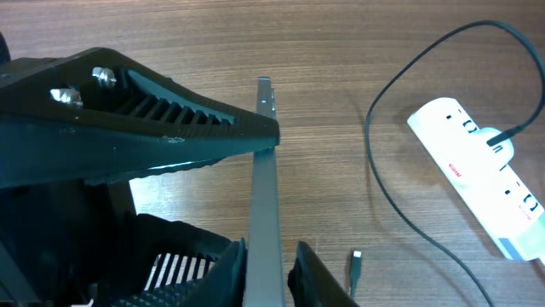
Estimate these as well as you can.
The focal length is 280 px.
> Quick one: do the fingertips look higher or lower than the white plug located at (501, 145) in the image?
lower
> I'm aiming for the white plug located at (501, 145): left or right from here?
right
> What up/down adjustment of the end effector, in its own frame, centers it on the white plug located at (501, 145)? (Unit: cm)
4.6 cm down
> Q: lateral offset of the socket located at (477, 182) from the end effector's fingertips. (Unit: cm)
24.2 cm to the right
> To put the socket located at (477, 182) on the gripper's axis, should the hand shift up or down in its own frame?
down
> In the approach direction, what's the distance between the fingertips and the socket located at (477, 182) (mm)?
207 mm
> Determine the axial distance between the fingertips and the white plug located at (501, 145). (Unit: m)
0.206 m
